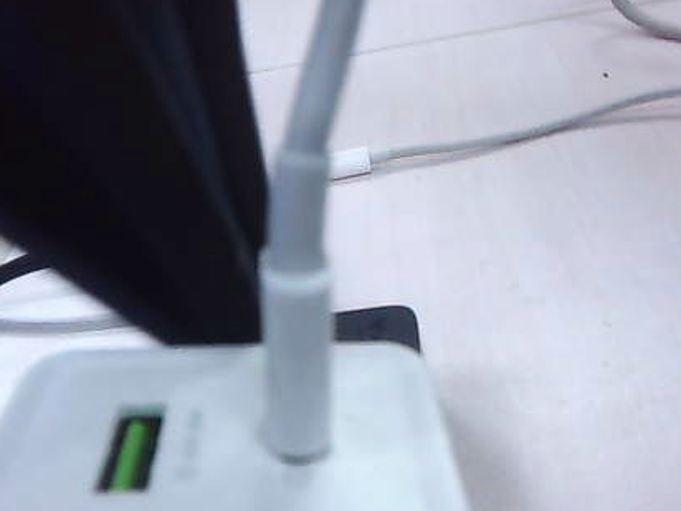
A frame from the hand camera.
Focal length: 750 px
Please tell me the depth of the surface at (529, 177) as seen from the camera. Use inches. Around 12.3 inches.
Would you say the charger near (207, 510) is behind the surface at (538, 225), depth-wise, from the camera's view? no
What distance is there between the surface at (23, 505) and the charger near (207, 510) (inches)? Looks like 0.7 inches.
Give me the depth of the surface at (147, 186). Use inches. Around 3.1 inches.
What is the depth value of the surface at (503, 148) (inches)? 13.3 inches from the camera.
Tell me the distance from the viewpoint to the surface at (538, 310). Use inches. Estimated at 9.6 inches.
